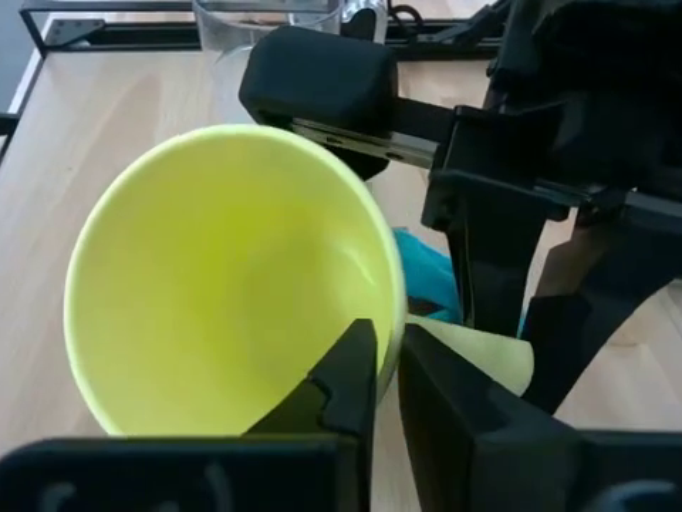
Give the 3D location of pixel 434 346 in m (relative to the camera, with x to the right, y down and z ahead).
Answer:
(0.018, 0.018, 0.089)

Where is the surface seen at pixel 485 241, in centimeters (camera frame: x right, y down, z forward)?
(3.9, -0.4, 12.3)

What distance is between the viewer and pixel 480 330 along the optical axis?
0.124 meters

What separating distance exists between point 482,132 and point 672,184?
50mm

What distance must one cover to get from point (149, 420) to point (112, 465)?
0.296 feet

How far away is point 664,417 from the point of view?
1.121 feet

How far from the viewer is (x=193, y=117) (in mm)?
289

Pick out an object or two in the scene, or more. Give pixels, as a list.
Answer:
- glass cup (267, 22)

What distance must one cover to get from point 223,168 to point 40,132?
0.710ft

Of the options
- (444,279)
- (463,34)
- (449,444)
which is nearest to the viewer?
(449,444)

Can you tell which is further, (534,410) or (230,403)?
(230,403)

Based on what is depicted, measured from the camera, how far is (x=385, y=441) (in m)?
0.318

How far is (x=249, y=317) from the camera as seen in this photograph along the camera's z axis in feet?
0.482

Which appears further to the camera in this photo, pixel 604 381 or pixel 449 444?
pixel 604 381

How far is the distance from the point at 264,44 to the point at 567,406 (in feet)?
1.105

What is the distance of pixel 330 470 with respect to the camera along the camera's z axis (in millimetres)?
35

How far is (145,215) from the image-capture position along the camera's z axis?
0.120m

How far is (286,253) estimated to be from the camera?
0.467 ft
